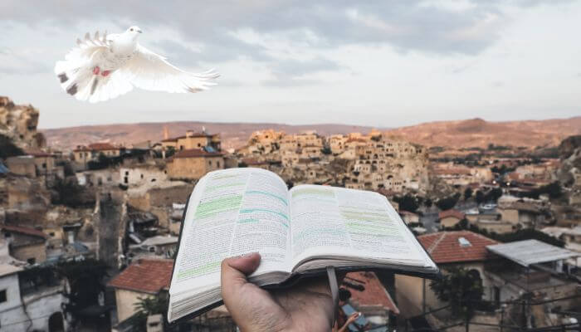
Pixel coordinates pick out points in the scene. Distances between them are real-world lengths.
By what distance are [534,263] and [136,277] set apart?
8920 millimetres

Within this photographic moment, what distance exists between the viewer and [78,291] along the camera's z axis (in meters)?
11.1

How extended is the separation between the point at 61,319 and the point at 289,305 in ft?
37.6

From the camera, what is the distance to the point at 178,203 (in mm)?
22094

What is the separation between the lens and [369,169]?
43.2m

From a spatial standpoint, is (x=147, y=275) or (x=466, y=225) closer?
(x=147, y=275)

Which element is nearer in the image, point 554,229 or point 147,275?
point 147,275

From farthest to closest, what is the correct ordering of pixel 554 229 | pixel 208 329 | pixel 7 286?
1. pixel 554 229
2. pixel 7 286
3. pixel 208 329

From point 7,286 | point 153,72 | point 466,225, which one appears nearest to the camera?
point 153,72

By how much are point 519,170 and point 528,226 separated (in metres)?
34.4

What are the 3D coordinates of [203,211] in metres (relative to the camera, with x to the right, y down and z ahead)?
(-0.37, 0.19, 1.57)

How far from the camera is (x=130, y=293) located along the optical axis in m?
8.76

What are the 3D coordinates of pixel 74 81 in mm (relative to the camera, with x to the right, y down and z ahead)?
(-1695, -660, 2885)

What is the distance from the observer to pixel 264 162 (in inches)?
1506

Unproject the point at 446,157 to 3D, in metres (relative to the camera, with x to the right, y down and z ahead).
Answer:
(32.84, -1.83, 77.25)

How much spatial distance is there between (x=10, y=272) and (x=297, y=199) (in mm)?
10034

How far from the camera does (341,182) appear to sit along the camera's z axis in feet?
133

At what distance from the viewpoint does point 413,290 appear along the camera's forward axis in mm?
8641

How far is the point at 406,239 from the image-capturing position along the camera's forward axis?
1469 millimetres

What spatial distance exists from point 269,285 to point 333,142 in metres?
54.0

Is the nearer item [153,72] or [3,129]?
[153,72]

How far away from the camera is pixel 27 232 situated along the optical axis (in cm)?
1255

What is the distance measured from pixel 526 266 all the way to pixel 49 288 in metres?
11.7
